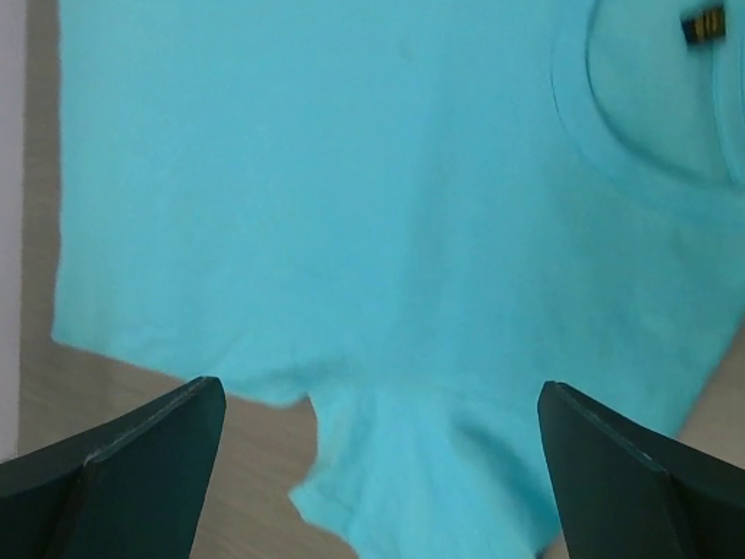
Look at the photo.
how much further forward from the gripper tips to the turquoise cloth near column 403, row 201
[inches] Format: JSON
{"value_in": 7.4}
What's the left-right separation from the fingertips to the turquoise cloth near column 403, row 201 in inches? Format: JSON Use signs: + is right.
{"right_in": 0.4}
